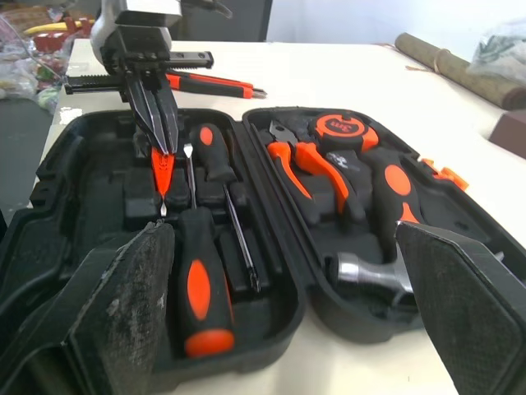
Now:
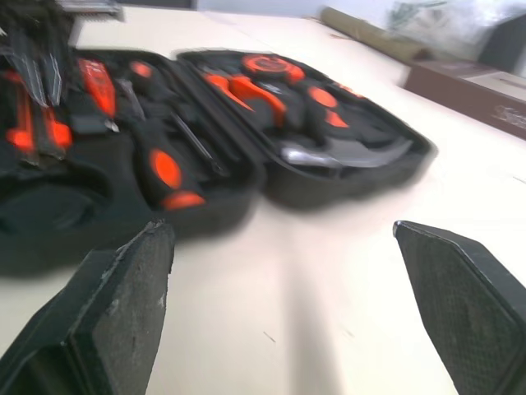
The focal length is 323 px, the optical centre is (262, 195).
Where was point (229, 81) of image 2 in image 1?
[293, 148]
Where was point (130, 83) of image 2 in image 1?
[191, 150]
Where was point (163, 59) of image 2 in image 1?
[228, 119]
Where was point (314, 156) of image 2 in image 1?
[370, 272]
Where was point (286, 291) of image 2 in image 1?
out of view
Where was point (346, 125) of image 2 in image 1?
[418, 224]
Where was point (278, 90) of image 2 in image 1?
[344, 163]
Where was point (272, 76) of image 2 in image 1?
[341, 141]
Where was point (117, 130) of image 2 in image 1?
[165, 214]
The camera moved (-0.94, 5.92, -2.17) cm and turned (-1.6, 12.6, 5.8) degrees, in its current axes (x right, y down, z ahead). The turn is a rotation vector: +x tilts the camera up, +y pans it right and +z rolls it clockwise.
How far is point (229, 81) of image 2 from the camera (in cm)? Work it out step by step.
Match in image 1: (293, 148)
Lens distortion: small
Without the rotation = (293, 148) rotated by (1.6, -12.6, -5.8) degrees = (216, 139)
Parallax in y = 139 − 81 = 58 px
Pixels from centre = 139 − 195 = -56 px
Depth = (focal length × move down − pixels from centre × move ahead) ÷ parallax = (323 × 5.92 − (-56) × (-2.17)) ÷ 58 = (1912.16 − 121.52) ÷ 58 = 1790.64 ÷ 58 = 30.9 cm
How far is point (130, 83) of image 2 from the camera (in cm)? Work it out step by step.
Match in image 1: (191, 150)
Lens distortion: small
Without the rotation = (191, 150) rotated by (1.6, -12.6, -5.8) degrees = (106, 149)
Parallax in y = 149 − 83 = 66 px
Pixels from centre = 149 − 195 = -46 px
Depth = (focal length × move down − pixels from centre × move ahead) ÷ parallax = (323 × 5.92 − (-46) × (-2.17)) ÷ 66 = (1912.16 − 99.82) ÷ 66 = 1812.34 ÷ 66 = 27.5 cm
